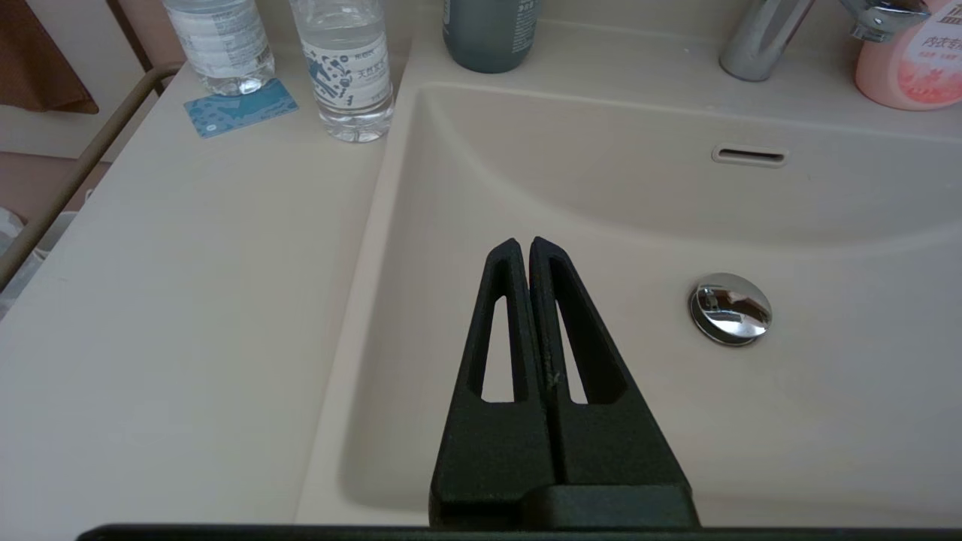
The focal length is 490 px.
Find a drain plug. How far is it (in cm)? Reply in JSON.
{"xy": [730, 308], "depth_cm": 42.5}
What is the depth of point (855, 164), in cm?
42.1
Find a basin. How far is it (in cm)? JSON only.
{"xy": [601, 187], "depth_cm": 45.0}
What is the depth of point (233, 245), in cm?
36.0
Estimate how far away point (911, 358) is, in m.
0.400
